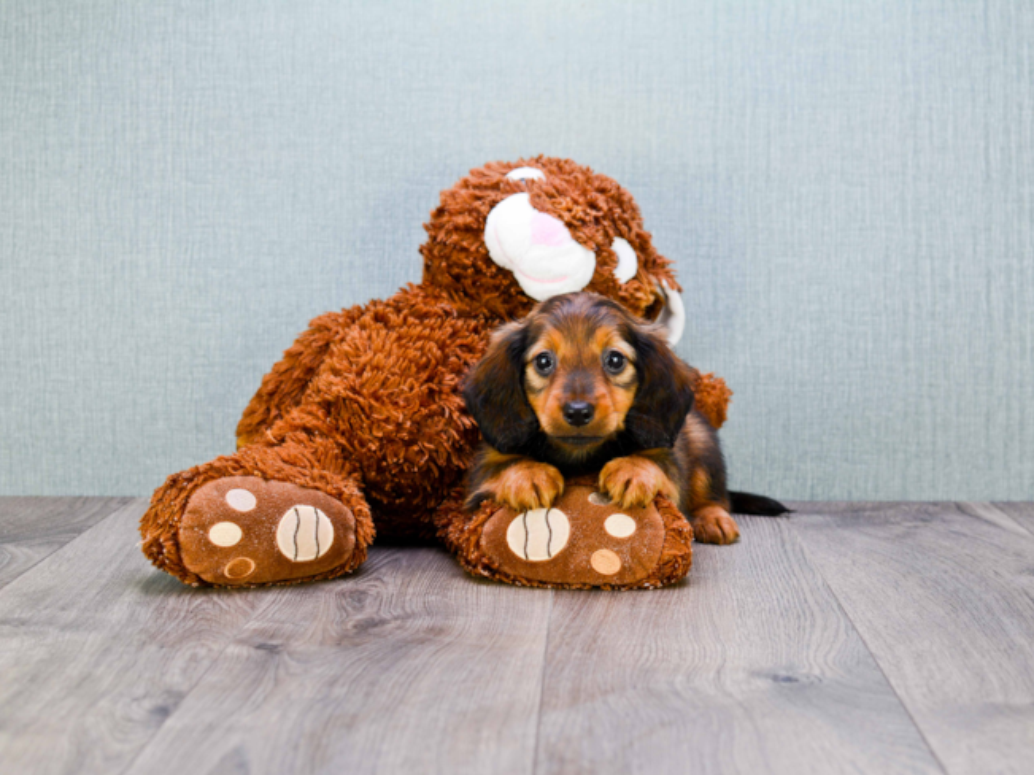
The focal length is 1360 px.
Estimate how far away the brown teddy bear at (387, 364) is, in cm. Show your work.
Endpoints: (138, 530), (691, 530)
True span: about 32.2 cm
Span in the image = 691 - 138 = 553 px
Distance = focal length * true span / span in the image = 1360 * 32.2 / 553 = 79.2 cm
